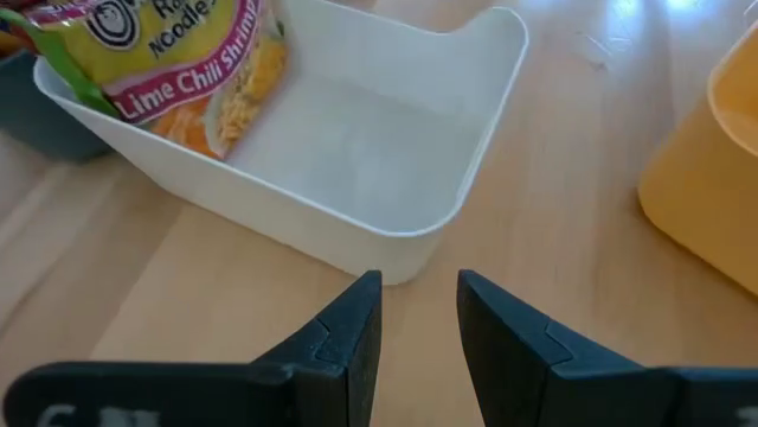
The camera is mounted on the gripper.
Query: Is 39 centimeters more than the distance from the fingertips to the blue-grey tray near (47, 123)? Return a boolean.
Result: True
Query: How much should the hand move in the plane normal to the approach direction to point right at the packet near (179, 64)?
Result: Left 10.9 centimeters; up 6.2 centimeters
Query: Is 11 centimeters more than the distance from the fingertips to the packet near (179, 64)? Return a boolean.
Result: False
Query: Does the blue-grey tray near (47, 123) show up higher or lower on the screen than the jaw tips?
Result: Higher
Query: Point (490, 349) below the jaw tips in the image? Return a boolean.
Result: True
